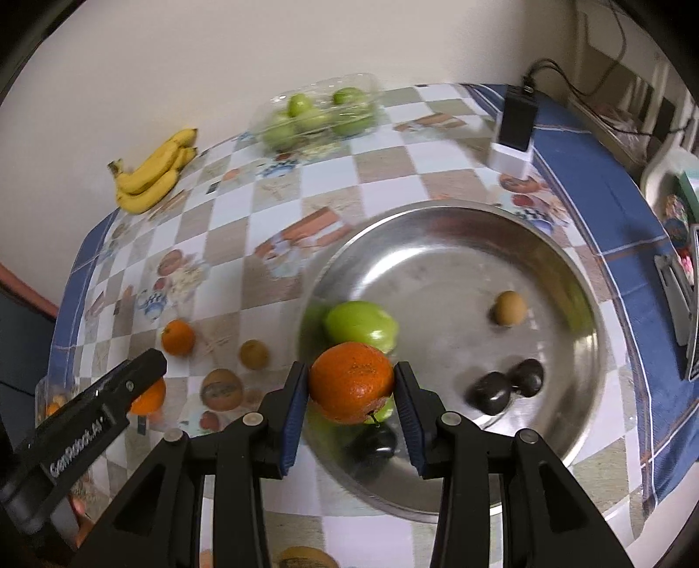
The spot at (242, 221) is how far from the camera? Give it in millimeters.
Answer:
291 mm.
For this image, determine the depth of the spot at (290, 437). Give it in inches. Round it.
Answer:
3 in.
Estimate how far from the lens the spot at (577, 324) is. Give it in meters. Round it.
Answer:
0.15 m.
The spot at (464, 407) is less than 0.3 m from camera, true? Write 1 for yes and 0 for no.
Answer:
1
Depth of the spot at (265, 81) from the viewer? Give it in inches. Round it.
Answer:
13 in.
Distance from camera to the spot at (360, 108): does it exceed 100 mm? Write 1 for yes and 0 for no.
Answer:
1
